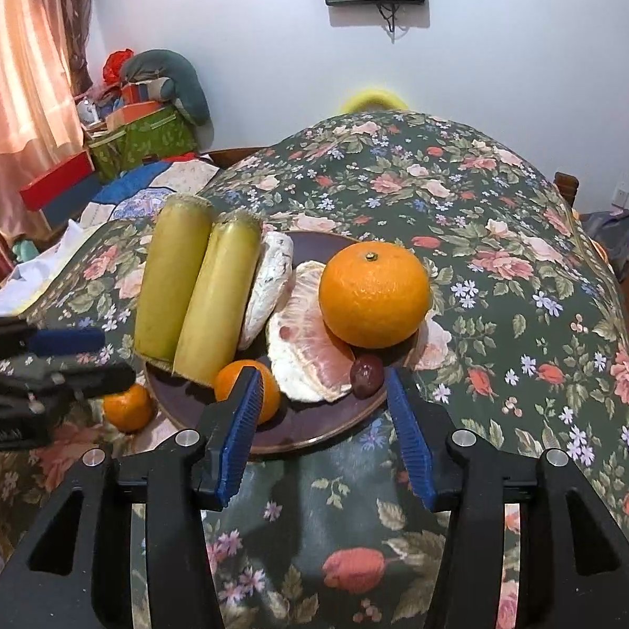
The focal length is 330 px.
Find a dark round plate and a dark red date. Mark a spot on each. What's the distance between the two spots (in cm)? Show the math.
Dark round plate: at (317, 422), depth ≈ 16.7 cm
Dark red date: at (367, 370), depth ≈ 17.5 cm
Difference in the image plane ≈ 3.9 cm
Depth difference = 17.5 - 16.7 = 0.8 cm
Straight-line distance = √(difference in the image plane² + depth difference²) = √(3.9² + 0.8²) = 4.0 cm
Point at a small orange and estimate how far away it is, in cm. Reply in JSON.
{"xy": [127, 407], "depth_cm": 16.6}
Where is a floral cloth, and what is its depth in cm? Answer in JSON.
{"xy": [490, 265], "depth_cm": 26.1}
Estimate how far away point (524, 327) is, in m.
0.208
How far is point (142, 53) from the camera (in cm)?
114.8
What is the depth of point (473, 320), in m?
0.213
